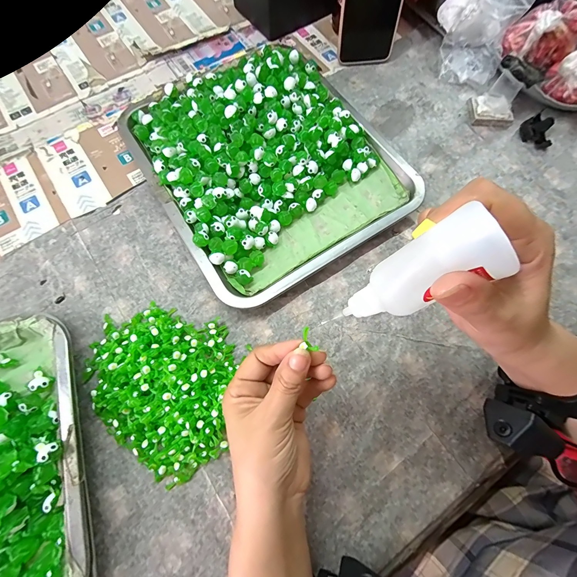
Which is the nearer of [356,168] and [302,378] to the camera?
[302,378]

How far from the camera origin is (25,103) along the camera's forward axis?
388mm

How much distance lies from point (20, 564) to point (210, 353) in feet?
0.665

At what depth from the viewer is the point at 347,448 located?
0.841ft

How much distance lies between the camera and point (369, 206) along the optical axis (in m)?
0.336

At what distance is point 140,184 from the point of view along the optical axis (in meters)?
0.350

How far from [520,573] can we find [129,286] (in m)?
0.408

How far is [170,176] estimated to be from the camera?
309 millimetres

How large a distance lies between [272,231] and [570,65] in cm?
42.6

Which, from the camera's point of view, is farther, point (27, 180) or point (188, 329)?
point (27, 180)

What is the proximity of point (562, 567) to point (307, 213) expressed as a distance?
35.0cm

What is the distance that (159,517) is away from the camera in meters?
0.241

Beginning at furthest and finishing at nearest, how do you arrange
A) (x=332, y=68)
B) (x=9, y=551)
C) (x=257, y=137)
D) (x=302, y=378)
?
1. (x=332, y=68)
2. (x=257, y=137)
3. (x=9, y=551)
4. (x=302, y=378)

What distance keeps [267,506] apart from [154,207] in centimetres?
31.4

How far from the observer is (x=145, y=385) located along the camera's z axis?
25.5 centimetres

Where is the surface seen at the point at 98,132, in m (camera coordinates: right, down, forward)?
(-0.246, -0.203, 0.374)

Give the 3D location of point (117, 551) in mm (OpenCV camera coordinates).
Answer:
(-138, 213, 233)

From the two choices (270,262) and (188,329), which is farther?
(270,262)

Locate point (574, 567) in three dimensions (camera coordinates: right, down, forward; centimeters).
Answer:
(19.0, 18.5, 19.1)

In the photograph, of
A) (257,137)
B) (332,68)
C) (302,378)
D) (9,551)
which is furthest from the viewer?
(332,68)

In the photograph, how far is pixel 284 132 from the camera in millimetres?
342

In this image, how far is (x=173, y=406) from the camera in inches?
9.88

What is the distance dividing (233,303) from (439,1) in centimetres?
52.4
